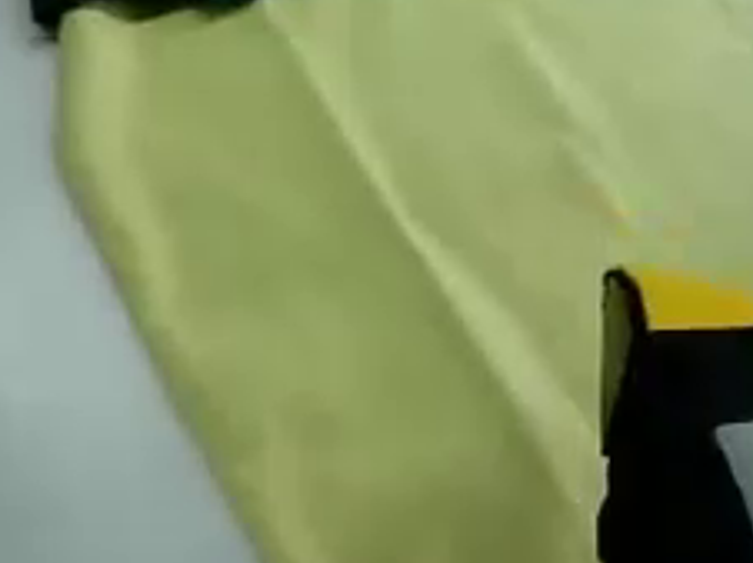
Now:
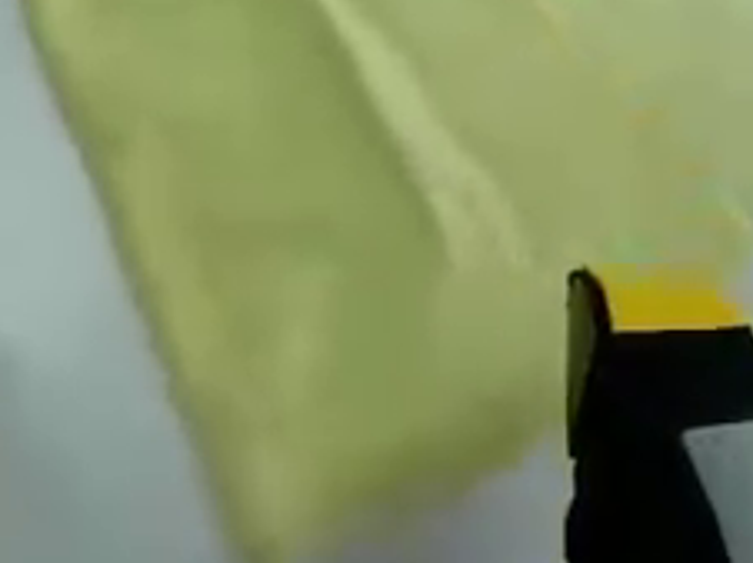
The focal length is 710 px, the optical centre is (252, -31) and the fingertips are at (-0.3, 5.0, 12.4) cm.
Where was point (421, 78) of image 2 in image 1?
[530, 333]
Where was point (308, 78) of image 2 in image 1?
[419, 347]
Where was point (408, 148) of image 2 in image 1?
[524, 408]
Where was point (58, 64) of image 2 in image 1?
[158, 338]
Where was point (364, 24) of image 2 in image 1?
[469, 279]
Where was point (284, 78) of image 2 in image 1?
[397, 350]
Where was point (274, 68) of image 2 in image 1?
[386, 341]
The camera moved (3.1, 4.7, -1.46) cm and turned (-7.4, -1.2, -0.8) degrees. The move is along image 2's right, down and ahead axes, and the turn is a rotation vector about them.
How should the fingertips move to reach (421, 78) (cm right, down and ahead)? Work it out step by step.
Match in image 1: (530, 333)
Lens distortion: too large to triangulate
Estimated depth ≈ 19.0 cm
Right of the camera = (x − centre x) × depth ÷ focal length = (421 − 252) × 19.0 ÷ 710 = 4.5 cm
Down from the camera = (y − centre y) × depth ÷ focal length = (78 − (-31)) × 19.0 ÷ 710 = 2.9 cm
Offset = (right, down, depth) − fingertips = (4.5, 2.9, 19.0) − (-0.3, 5.0, 12.4) = (4.8, -2.1, 6.6) cm
Between the fingers? no
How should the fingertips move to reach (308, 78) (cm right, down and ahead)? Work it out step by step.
Match in image 1: (419, 347)
Lens distortion: too large to triangulate
Estimated depth ≈ 18.4 cm
Right of the camera = (x − centre x) × depth ÷ focal length = (308 − 252) × 18.4 ÷ 710 = 1.5 cm
Down from the camera = (y − centre y) × depth ÷ focal length = (78 − (-31)) × 18.4 ÷ 710 = 2.8 cm
Offset = (right, down, depth) − fingertips = (1.5, 2.8, 18.4) − (-0.3, 5.0, 12.4) = (1.8, -2.2, 6.0) cm
Between the fingers? no
